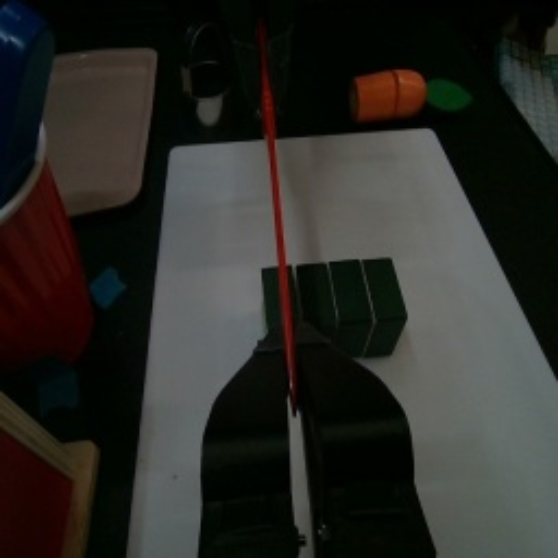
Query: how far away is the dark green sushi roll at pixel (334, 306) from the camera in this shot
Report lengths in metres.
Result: 0.205 metres.
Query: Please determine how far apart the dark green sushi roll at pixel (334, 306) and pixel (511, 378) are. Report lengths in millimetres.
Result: roughly 129 millimetres
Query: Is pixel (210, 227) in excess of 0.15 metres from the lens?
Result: yes
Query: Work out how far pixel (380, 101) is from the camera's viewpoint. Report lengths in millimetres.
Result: Close to 354 millimetres.
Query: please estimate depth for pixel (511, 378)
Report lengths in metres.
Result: The camera is 0.223 metres from pixel (511, 378).
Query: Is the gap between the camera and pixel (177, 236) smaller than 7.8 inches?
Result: no
